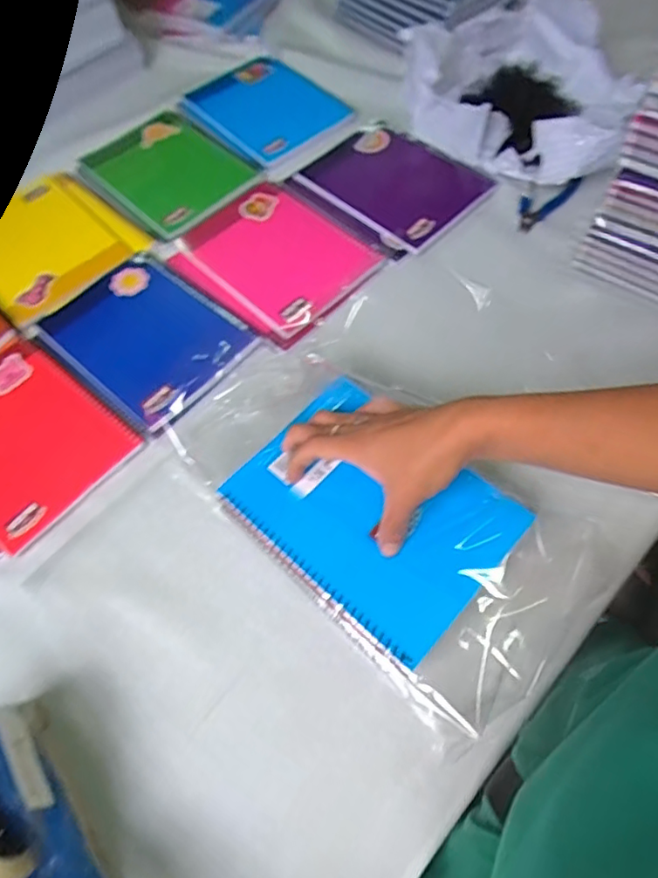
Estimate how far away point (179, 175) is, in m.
0.71
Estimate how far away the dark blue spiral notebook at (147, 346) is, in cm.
58.9
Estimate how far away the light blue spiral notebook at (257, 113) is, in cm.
75.2
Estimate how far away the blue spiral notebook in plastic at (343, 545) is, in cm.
43.1
